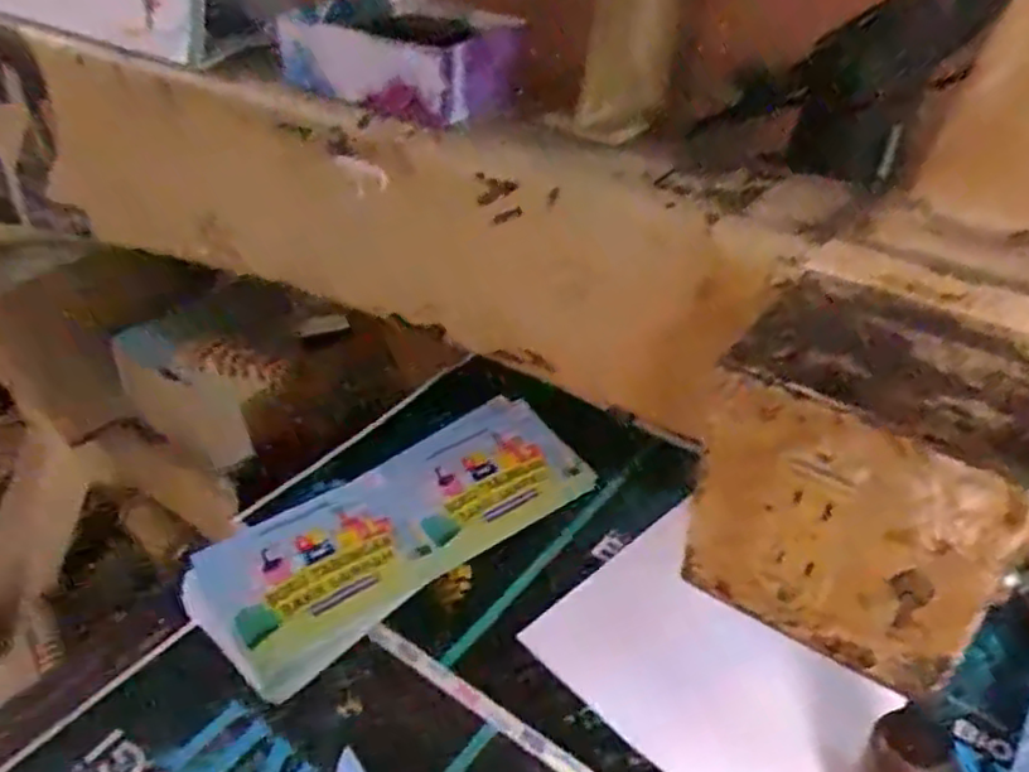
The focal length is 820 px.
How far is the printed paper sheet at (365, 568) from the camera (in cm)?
63.9
